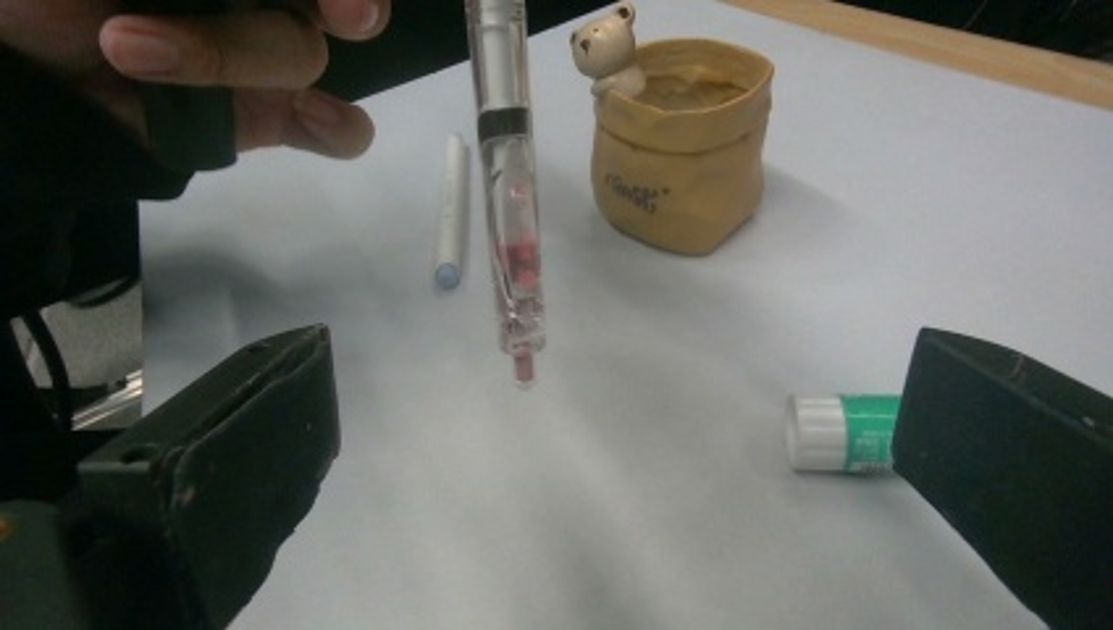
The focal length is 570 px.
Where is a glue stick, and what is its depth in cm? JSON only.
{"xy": [841, 426], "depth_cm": 17.7}
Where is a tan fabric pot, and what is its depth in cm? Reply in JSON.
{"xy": [678, 179], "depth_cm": 24.7}
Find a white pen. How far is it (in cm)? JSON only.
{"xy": [452, 195], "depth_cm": 33.6}
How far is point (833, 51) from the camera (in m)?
0.406
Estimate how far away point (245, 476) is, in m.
0.066
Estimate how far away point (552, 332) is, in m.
0.258
